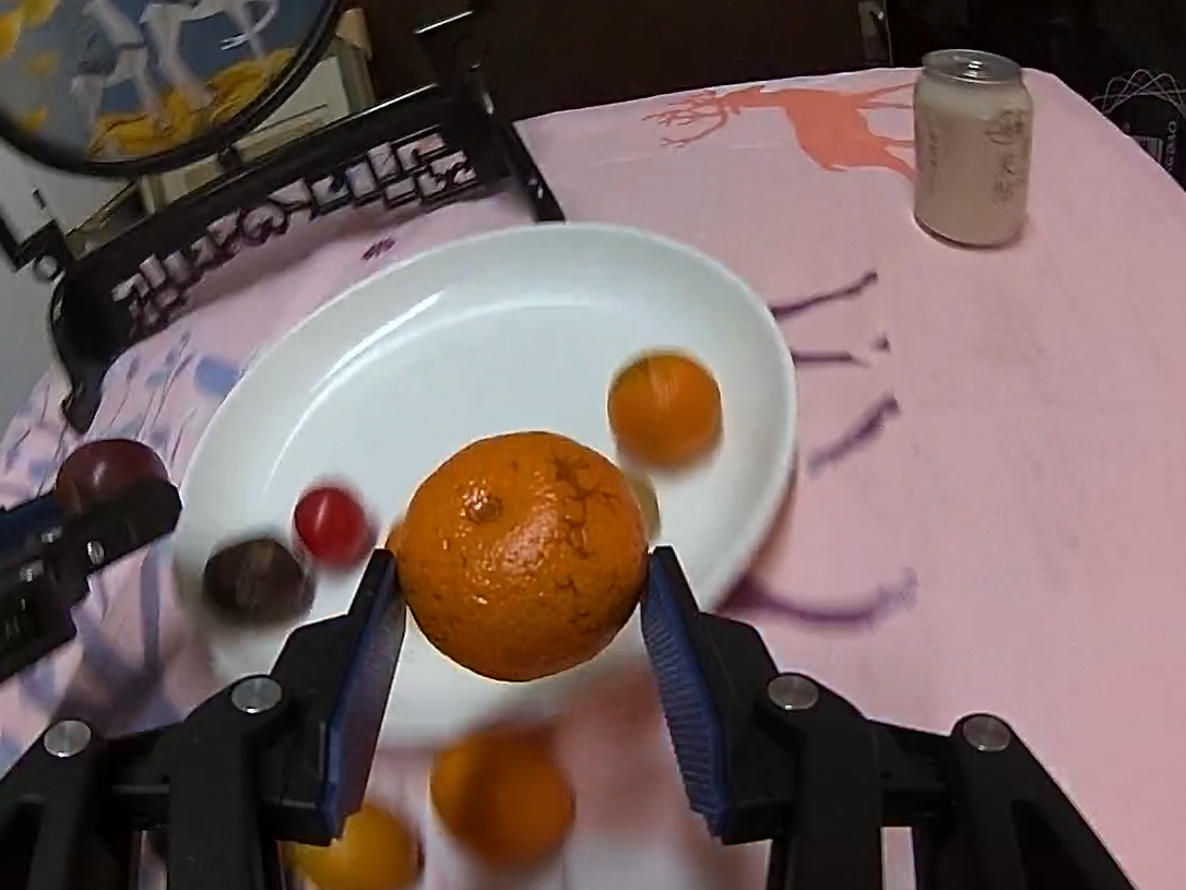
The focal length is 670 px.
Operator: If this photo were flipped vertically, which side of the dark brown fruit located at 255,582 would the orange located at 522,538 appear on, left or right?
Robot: right
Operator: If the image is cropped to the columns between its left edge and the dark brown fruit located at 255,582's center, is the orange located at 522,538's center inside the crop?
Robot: no
